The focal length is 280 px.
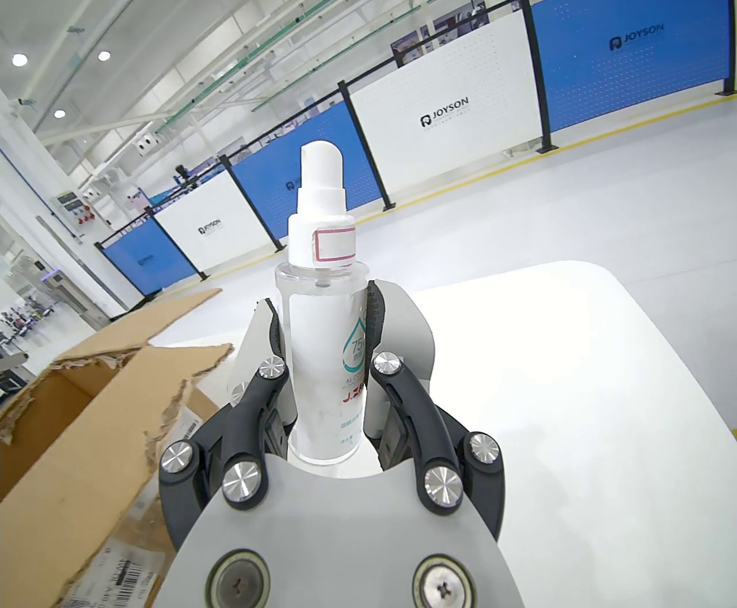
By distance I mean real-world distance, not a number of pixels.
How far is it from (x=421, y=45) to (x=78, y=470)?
2.962m

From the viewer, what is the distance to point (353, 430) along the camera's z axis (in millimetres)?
118

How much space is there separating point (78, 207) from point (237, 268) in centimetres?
267.3

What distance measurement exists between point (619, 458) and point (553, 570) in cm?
8.5

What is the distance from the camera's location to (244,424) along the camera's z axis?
7.1 centimetres

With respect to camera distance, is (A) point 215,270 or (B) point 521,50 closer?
(B) point 521,50

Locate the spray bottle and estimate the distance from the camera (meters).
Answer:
(321,363), 0.105 meters

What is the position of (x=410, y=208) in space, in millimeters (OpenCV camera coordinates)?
(549, -828, 2576)

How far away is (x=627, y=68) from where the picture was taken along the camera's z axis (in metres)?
1.802

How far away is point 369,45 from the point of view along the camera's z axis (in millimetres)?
3864

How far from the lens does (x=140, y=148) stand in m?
4.822

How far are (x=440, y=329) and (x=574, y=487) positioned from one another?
0.196 metres

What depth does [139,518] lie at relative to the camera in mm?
227

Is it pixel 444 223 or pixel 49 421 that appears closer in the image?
pixel 49 421

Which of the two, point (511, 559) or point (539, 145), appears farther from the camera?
point (539, 145)

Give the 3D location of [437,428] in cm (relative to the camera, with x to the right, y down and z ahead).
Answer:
(2.1, 3.3, 6.8)

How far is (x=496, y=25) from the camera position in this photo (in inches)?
72.35

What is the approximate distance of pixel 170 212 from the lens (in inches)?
136.78
